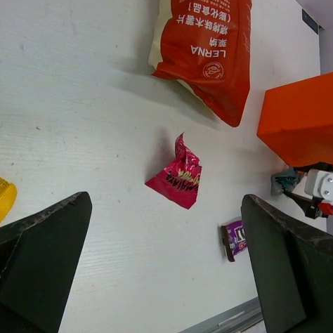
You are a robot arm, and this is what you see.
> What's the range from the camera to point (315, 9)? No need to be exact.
Roughly 0.75 m from the viewpoint.
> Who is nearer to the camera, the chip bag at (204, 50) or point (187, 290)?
The chip bag at (204, 50), by the look of it.
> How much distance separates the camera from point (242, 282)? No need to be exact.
Close to 0.49 m.
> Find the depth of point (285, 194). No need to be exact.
Close to 0.57 m.
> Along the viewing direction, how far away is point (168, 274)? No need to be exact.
0.38 m, roughly.
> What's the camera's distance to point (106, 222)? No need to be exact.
The depth is 0.33 m.
